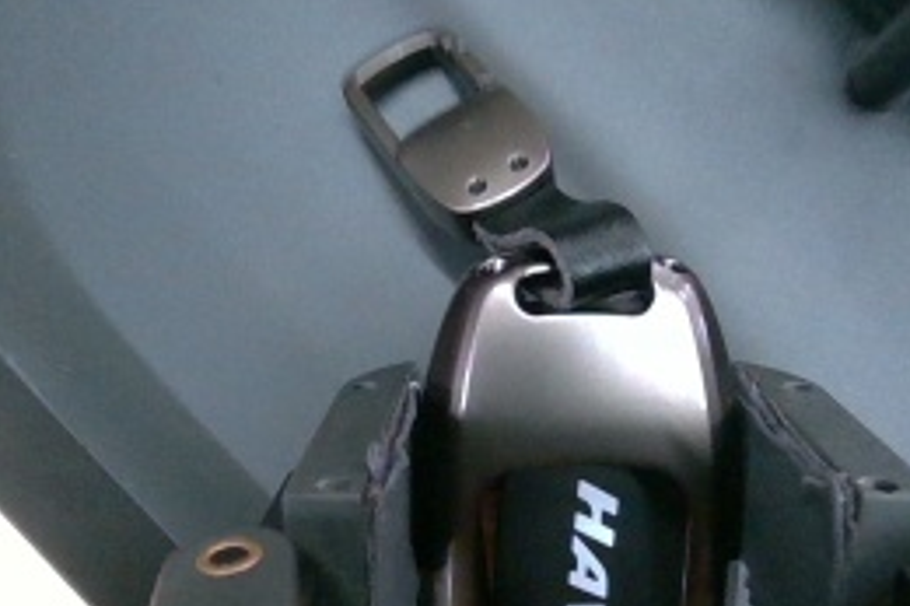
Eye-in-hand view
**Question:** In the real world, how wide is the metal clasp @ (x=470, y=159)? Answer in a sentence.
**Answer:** From the image, the width of the metal clasp @ (x=470, y=159) is estimated at 0.9 inches.

